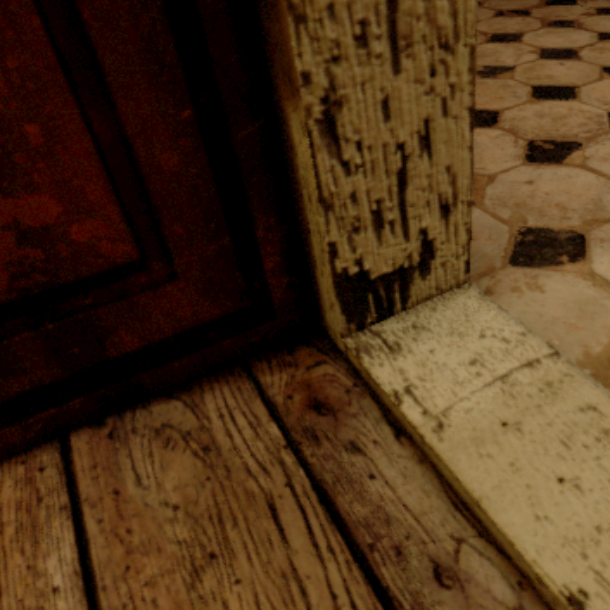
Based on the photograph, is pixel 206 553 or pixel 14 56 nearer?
pixel 14 56

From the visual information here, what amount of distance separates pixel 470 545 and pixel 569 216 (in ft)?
2.25

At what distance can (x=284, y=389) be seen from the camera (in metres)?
0.76

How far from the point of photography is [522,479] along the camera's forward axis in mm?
552

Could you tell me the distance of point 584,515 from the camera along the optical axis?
0.51m

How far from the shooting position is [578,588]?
1.51ft

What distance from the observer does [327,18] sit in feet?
1.78

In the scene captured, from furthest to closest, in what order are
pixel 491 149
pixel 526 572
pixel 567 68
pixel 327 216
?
pixel 567 68 → pixel 491 149 → pixel 327 216 → pixel 526 572

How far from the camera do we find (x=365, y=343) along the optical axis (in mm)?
760

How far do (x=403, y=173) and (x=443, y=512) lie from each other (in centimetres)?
40

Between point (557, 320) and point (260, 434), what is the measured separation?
0.45m

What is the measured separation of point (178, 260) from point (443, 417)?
1.22 ft

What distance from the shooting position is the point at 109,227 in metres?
0.65

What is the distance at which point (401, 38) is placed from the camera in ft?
1.91

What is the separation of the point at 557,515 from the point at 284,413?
1.16ft

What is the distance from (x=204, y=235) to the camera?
704 mm

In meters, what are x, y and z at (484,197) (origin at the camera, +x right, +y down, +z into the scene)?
(0.37, -0.22, 1.08)

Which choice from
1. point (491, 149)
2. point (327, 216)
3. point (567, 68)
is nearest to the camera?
point (327, 216)

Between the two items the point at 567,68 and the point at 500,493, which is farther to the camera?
the point at 567,68

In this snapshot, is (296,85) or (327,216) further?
(327,216)

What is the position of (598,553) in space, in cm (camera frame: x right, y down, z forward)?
(28, 23, 48)

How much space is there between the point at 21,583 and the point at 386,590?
0.37m

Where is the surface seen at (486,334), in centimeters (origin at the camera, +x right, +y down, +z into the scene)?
(25, 4, 73)
